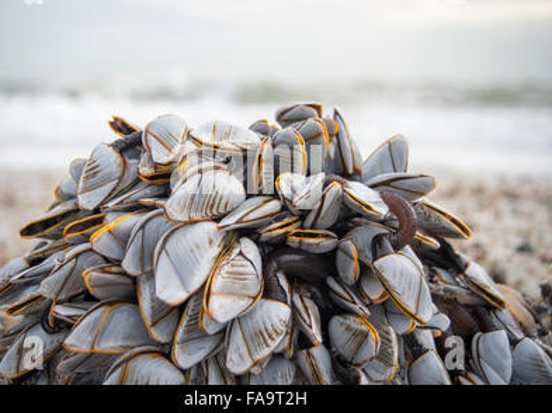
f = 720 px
**In this picture, how far from the camera is the white barnacle shell at (x=108, y=329) (millimeters)? No need to be exact. Leave out the unit.**
319

**Measure how far the spot at pixel (x=475, y=298) and the white barnacle shell at (x=108, y=329) are from each other. In millimeters, please. No need to be exact. Leave out the unit.**
186

**What is the depth value of the spot at pixel (x=153, y=219) (millimeters)? No need to be exact. Leave out the unit.**
327

**From the spot at pixel (x=156, y=128), how far is the spot at pixel (x=285, y=117) (millimeters)? No need to be exact. Leave out the unit.**
74

**I'd like the distance from the camera to the spot at pixel (x=475, y=298). In millimeters, please. No need to be exact. Leave out the unit.**
369

**From this vantage point, how far off is the spot at pixel (x=285, y=117) (millimeters)? No need to be exact. Leave out the unit.**
385

**Range to the spot at pixel (x=156, y=128) (millimeters)? No need to be exact. Leave out the unit.**
349

